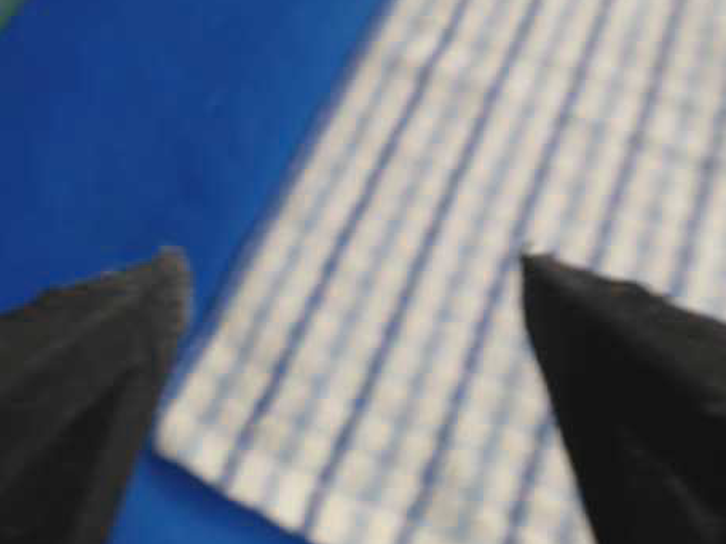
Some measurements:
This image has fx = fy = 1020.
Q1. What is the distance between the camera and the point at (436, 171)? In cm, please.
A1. 34.4 centimetres

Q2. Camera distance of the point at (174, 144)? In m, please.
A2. 0.350 metres

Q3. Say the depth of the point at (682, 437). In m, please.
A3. 0.103 metres

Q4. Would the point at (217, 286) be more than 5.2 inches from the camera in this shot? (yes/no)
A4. yes

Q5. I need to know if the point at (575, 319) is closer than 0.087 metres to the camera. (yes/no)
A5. no

